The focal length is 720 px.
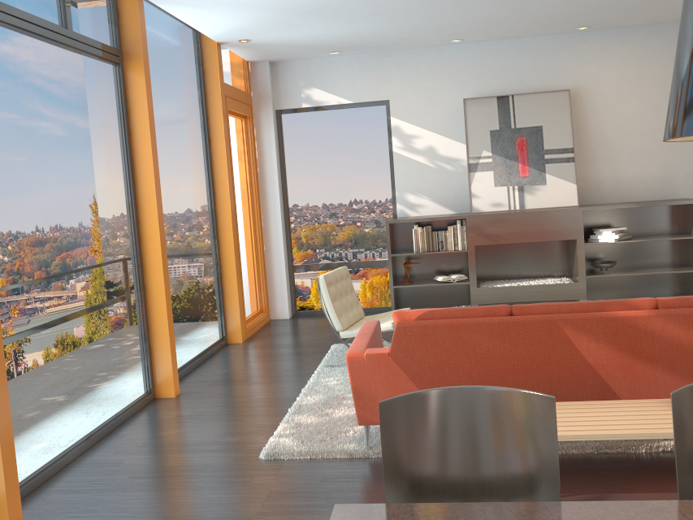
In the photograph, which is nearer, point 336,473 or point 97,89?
point 336,473

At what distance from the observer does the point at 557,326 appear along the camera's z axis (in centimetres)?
386

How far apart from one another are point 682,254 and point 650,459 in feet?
16.4

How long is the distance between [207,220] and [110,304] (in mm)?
2333

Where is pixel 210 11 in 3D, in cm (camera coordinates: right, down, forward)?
(-116, -213, 614)

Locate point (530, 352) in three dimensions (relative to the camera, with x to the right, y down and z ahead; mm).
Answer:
(1001, 500, 3921)

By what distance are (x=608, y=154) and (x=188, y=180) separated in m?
4.81

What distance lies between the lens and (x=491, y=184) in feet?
27.1

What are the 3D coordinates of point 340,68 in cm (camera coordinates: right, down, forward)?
(-7, -231, 865)

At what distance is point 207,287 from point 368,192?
2.55m

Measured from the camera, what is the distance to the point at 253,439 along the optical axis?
15.2 feet

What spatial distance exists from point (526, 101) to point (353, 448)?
5.36 m

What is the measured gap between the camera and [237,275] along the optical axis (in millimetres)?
7646

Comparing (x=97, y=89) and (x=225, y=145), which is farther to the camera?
(x=225, y=145)

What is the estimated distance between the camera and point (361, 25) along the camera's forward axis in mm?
7093

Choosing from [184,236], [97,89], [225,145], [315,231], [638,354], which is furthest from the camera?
[315,231]

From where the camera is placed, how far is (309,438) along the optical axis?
4.48m

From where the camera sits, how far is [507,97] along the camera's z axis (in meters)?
8.30

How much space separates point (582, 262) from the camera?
7.86 metres

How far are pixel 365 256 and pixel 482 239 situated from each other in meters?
1.60

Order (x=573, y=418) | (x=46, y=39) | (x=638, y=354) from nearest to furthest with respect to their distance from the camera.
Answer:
1. (x=573, y=418)
2. (x=638, y=354)
3. (x=46, y=39)

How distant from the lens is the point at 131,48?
5489mm

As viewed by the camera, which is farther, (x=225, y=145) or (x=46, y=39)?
(x=225, y=145)
